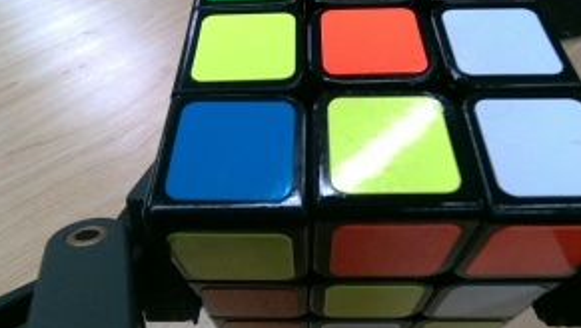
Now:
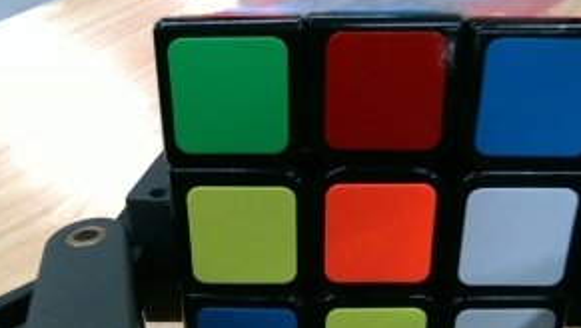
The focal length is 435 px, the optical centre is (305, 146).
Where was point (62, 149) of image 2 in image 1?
[124, 78]
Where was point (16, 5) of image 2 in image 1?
out of view
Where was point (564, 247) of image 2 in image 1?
moved
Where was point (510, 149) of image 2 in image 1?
moved
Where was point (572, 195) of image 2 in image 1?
moved
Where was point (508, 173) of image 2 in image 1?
moved
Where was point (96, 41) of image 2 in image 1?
out of view
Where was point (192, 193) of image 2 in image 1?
moved
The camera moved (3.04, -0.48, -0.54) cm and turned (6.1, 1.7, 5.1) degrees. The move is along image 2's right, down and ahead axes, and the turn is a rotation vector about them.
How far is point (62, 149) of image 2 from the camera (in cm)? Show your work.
In image 1: (124, 78)
Lens distortion: small
With the camera's turn undone = (124, 78) rotated by (-6.1, -1.7, -5.1) degrees = (107, 141)
Disparity in x = 107 − 62 = 45 px
Pixels from centre = 107 − 305 = -198 px
Depth = (focal length × move right − pixels from centre × move ahead) / disparity = (435 × 3.04 − (-198) × (-0.54)) / 45 = (1322.4 − 106.92) / 45 = 1215.48 / 45 = 27.0 cm
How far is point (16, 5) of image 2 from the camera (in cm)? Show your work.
In image 1: out of view, so can't triangulate
Estimated depth ≈ 137.7 cm
